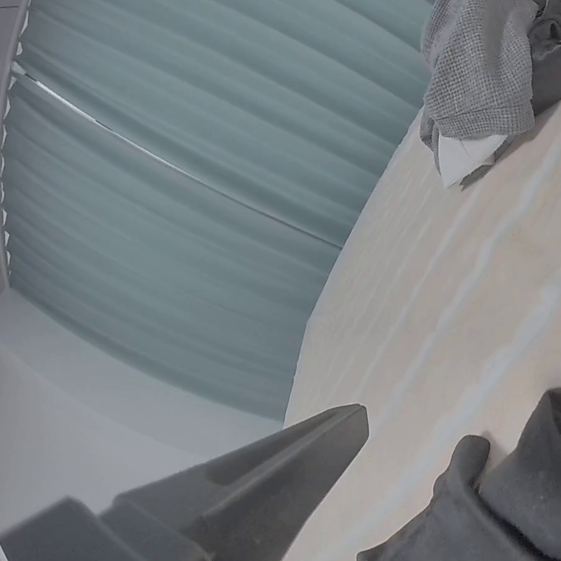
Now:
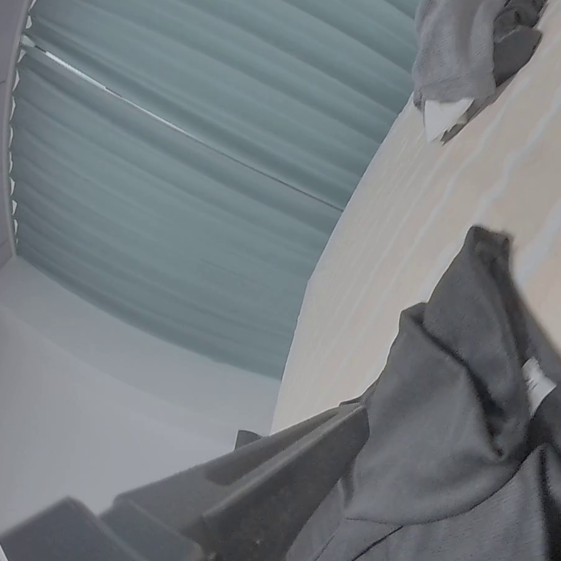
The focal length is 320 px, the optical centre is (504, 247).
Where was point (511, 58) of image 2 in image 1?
[554, 82]
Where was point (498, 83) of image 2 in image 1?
[537, 113]
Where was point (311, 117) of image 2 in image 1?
[306, 149]
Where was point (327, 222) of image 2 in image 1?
[325, 259]
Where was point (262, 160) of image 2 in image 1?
[256, 195]
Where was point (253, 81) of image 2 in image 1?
[244, 113]
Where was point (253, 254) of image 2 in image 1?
[249, 292]
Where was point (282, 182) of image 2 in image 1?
[277, 218]
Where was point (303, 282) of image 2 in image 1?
[301, 321]
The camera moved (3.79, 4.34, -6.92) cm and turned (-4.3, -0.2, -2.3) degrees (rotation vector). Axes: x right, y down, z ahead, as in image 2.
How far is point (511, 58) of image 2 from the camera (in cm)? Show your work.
Same point in image 1: (554, 82)
Lens distortion: too large to triangulate
Depth by eye ~ 28.5 cm
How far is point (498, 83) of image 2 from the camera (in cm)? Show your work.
Same point in image 1: (537, 113)
Lens distortion: too large to triangulate
Depth by eye ~ 30.7 cm
